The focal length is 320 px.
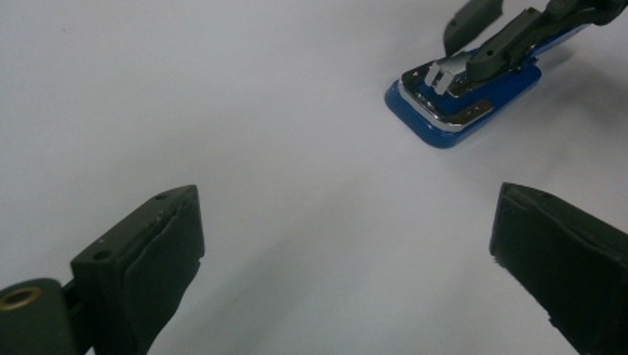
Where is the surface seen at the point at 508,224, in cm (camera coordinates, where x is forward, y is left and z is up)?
(8.5, -5.2, -1.2)

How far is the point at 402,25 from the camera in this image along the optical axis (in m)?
0.276

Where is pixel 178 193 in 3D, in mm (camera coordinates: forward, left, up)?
(84, 36, -4)

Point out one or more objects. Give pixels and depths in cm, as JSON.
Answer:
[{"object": "stapler", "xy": [459, 111], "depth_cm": 19.9}]

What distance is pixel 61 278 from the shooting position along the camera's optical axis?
0.130 meters

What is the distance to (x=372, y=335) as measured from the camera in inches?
5.37

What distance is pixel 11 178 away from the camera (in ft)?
0.493

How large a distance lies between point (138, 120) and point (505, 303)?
0.700 feet

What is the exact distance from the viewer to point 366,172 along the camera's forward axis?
183mm

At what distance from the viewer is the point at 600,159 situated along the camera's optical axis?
220 mm

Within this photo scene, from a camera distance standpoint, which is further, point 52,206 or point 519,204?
point 52,206

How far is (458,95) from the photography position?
0.192 meters

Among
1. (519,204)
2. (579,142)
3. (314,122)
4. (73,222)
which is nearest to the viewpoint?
(519,204)

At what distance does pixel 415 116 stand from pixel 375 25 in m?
0.112

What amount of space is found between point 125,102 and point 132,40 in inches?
2.29

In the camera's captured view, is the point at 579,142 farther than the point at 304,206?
Yes

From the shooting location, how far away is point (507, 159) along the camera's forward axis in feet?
0.677

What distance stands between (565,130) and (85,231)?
303 millimetres
